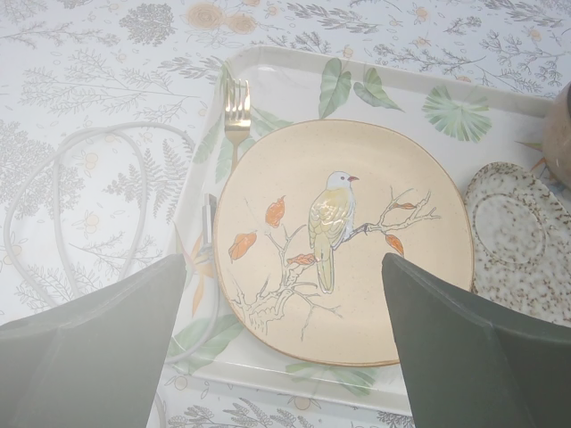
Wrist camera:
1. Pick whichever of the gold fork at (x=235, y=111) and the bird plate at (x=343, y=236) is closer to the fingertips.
bird plate
